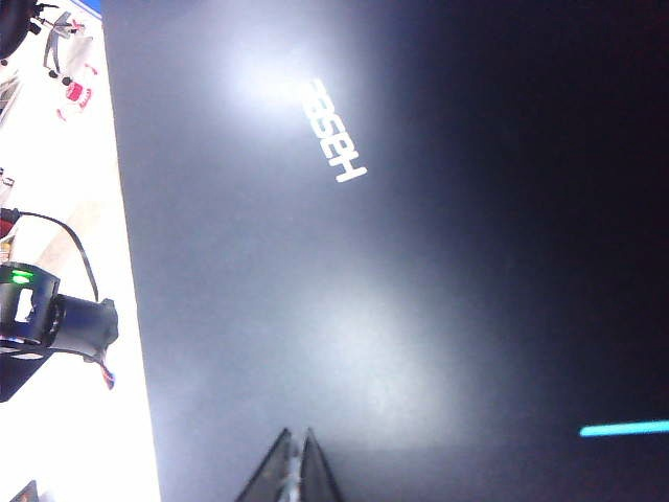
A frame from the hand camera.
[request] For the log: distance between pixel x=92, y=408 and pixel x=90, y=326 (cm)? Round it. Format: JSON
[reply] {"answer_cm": 8}
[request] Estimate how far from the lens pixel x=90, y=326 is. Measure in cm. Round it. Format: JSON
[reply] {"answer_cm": 50}
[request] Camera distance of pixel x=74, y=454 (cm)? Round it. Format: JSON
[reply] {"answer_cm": 48}
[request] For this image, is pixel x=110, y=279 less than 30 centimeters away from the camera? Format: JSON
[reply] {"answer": false}
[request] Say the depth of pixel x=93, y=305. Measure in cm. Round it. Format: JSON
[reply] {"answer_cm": 51}
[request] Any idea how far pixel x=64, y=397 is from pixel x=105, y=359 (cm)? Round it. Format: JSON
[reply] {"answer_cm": 8}
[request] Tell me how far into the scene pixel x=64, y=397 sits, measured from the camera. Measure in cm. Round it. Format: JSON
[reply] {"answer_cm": 53}
